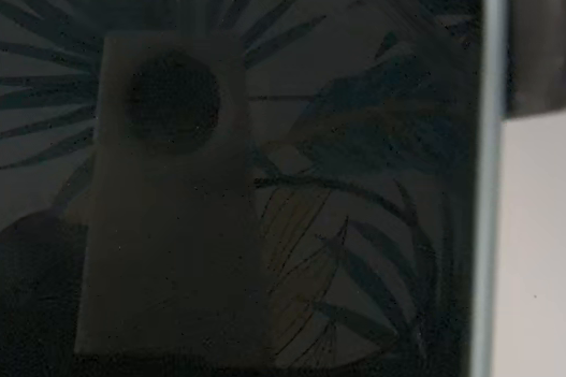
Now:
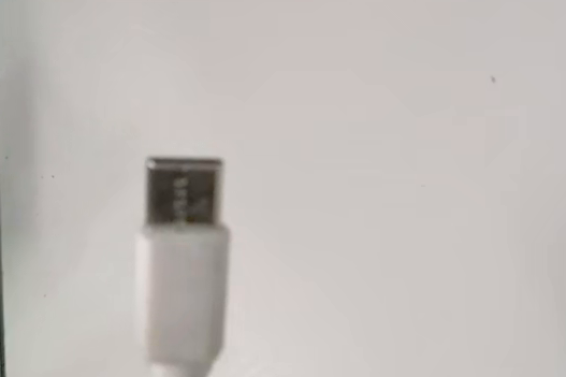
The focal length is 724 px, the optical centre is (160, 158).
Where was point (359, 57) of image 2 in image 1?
out of view
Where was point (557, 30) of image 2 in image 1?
out of view
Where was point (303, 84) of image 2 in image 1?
out of view
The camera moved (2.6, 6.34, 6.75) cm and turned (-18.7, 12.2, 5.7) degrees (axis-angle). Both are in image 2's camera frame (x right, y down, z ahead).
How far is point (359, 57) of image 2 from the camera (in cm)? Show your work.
Same point in image 1: out of view, so can't triangulate
Depth: about 26.8 cm
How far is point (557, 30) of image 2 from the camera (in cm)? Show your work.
Same point in image 1: out of view, so can't triangulate
Depth: about 22.2 cm
